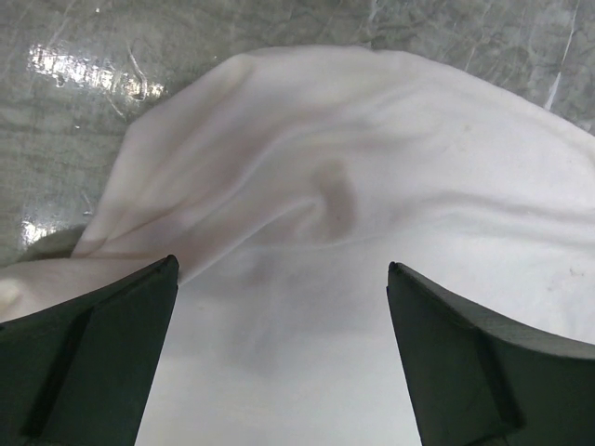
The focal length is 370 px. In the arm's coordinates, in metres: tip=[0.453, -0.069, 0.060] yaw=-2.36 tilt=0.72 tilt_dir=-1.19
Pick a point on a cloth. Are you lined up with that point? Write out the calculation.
Cloth: pixel (307, 167)
Where the gripper would land if it went straight down: (258, 241)
Offset right in the image ≈ 0.026 m
Offset up in the image ≈ 0.038 m
Image right, in the arm's axes = (cos(yaw), sin(yaw)) = (cos(-2.36), sin(-2.36)) = (-0.710, -0.704)
Image up, in the arm's axes = (-sin(yaw), cos(yaw)) = (0.704, -0.710)
Move = offset right · image right + offset up · image up = 0.026 · (-0.710, -0.704) + 0.038 · (0.704, -0.710) = (0.008, -0.045) m
Goal = tip + move = (0.453, -0.069) + (0.008, -0.045) = (0.461, -0.114) m
Distance to move = √(0.008² + (-0.045)²) = 0.046 m
Lined up (within 0.02 m)? 0.046 ≥ 0.02, so no
